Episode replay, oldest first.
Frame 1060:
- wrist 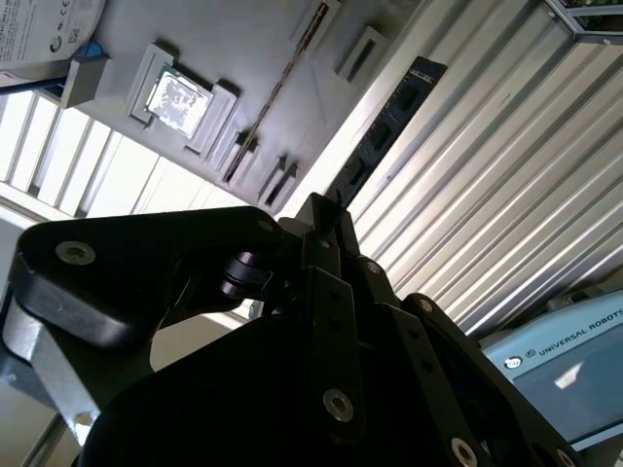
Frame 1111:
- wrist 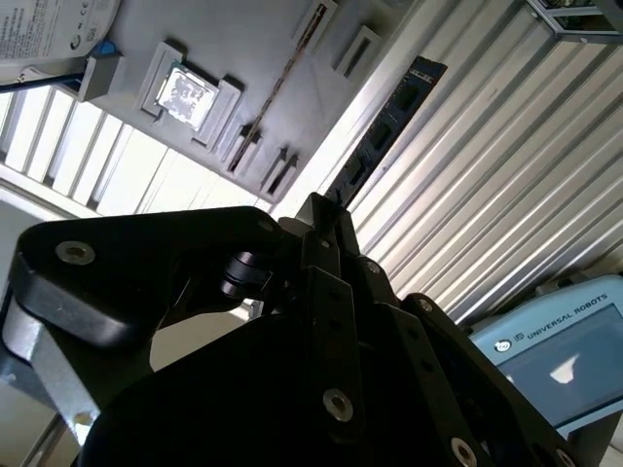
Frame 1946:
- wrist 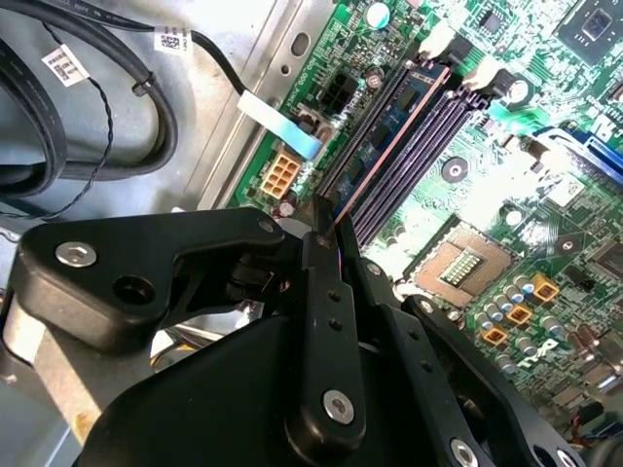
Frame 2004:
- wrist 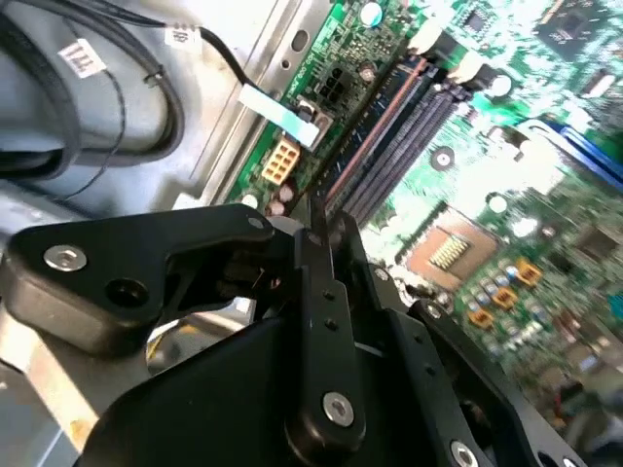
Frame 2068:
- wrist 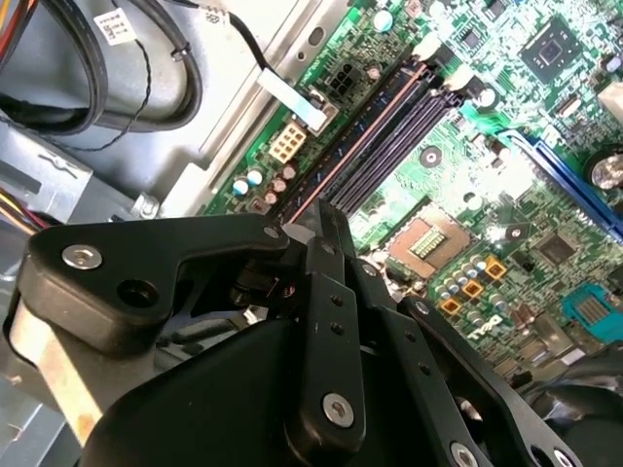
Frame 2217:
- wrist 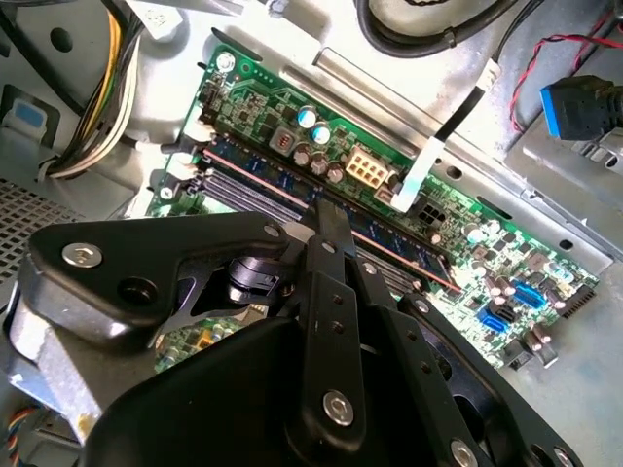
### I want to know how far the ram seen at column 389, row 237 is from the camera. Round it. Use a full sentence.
The ram seen at column 389, row 237 lies at roughly 0.19 meters from the camera.

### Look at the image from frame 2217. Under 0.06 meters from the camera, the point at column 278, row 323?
no

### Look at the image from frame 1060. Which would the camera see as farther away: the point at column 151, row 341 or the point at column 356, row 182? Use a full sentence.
When the point at column 151, row 341 and the point at column 356, row 182 are compared by camera distance, the farther is the point at column 356, row 182.

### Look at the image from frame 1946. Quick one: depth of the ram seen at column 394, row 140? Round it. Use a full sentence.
The camera's distance to the ram seen at column 394, row 140 comes out to 0.14 meters.

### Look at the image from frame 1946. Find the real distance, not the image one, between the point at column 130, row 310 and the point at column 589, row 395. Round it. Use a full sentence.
The distance of the point at column 130, row 310 from the point at column 589, row 395 is about 0.28 meters.

